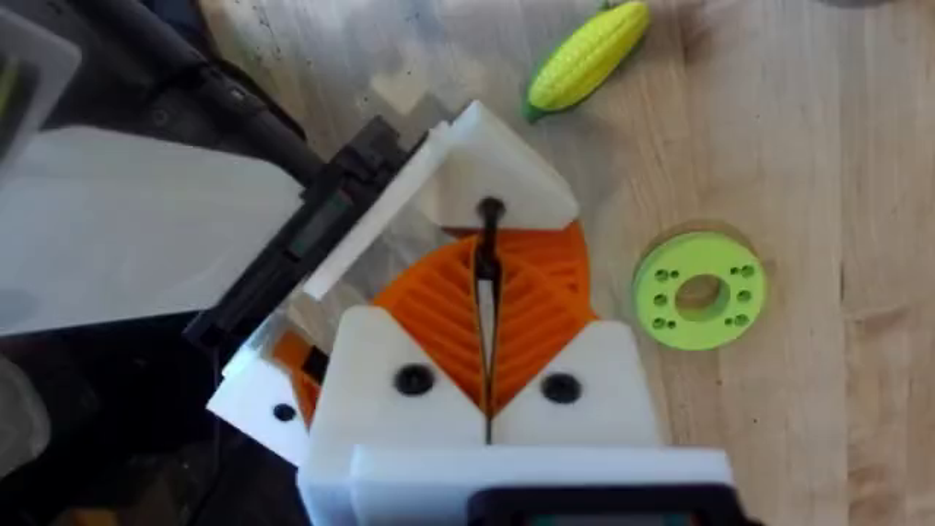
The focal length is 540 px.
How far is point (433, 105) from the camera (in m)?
0.36
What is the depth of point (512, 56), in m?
0.34
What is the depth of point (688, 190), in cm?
36.8
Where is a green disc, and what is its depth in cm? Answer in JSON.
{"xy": [700, 290], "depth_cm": 39.1}
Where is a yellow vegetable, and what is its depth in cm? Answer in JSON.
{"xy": [585, 57], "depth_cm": 31.2}
